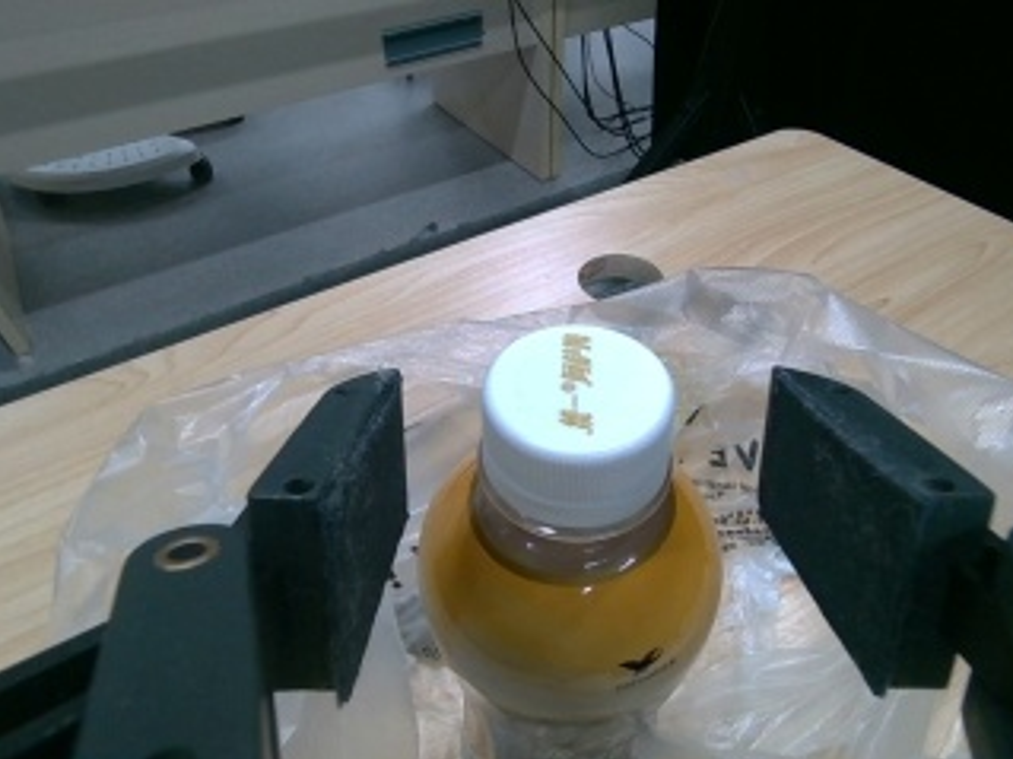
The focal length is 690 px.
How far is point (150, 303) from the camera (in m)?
1.368
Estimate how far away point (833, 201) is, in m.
0.460
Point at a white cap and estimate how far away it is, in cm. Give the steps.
Position in the image: (576, 395)
Edge pixels: (577, 325), (577, 528)
Apparent size = 528 − 325 = 203 px
True size ≈ 3.3 cm
Distance = focal length × true size / apparent size = 690 × 3.3 / 203 = 11.2 cm
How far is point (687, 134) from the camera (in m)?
1.381
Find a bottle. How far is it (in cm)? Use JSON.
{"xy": [566, 531], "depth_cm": 10.5}
